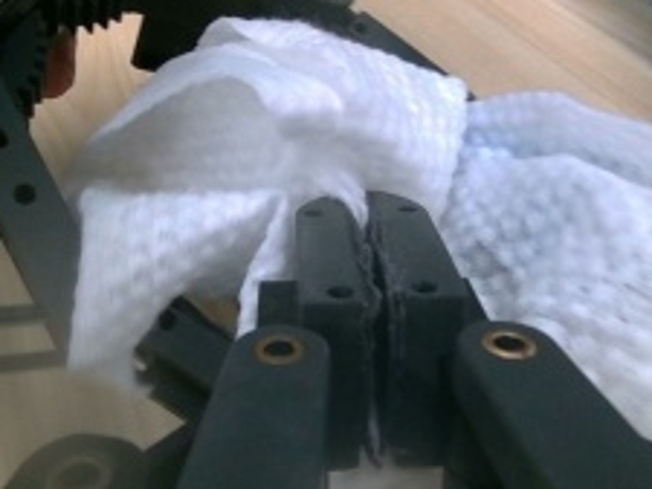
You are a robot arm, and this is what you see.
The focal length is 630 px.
- the depth at the wipe located at (572, 224)? (in centimeters) Round it. Number only.
= 8
- Can you tell if pixel (473, 386) is more than 10 centimetres away from the camera? (yes/no)
= no
- Can you tell how far pixel (1, 256) is from the camera? (in centimeters) Round it. Number only.
= 18
- What's the range from the camera to pixel (552, 21)? (in centimeters) Round it. Number only.
= 18
- Is pixel (456, 169) in front of pixel (7, 400), as seen from the camera? (yes/no)
= yes
- Could you estimate how far pixel (337, 169) is from the camera? (in centimeters) Round it. Number only.
= 9
- Can you tell how far pixel (85, 337) is from the camera? (in centimeters) Round it. Number only.
= 9
